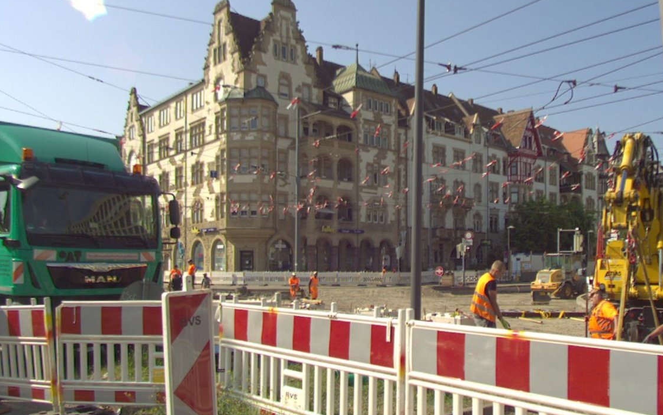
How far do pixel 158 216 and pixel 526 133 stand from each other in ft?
237

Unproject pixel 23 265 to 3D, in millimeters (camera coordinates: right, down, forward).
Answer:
(-3943, 741, 7684)

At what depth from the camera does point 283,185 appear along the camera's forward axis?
173ft

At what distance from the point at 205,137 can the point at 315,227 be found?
13.5 metres

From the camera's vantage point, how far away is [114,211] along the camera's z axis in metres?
10.2

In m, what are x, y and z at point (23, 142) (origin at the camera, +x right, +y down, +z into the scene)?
(-4.36, -0.88, 8.60)

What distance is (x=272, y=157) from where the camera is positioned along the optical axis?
5190 cm

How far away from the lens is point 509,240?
67586 millimetres

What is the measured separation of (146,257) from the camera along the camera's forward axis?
904 centimetres

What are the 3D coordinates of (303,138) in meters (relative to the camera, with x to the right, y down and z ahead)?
(-2.40, -5.85, 52.98)

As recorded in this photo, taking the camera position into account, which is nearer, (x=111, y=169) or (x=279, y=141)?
(x=111, y=169)

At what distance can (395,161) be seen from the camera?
193ft

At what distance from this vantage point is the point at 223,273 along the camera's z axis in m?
48.0

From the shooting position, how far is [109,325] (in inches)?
207

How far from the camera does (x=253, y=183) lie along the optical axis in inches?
1973

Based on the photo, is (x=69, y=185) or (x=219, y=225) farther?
(x=219, y=225)

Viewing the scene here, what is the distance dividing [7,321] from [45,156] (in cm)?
325

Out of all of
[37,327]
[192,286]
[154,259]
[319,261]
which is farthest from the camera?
[319,261]

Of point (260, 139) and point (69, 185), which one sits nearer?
point (69, 185)

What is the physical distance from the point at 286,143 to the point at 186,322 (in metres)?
48.7

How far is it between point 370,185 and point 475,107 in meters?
53.4

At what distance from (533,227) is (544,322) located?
66566 mm

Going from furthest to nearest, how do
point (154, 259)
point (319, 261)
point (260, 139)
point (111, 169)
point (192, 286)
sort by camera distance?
1. point (319, 261)
2. point (260, 139)
3. point (111, 169)
4. point (154, 259)
5. point (192, 286)
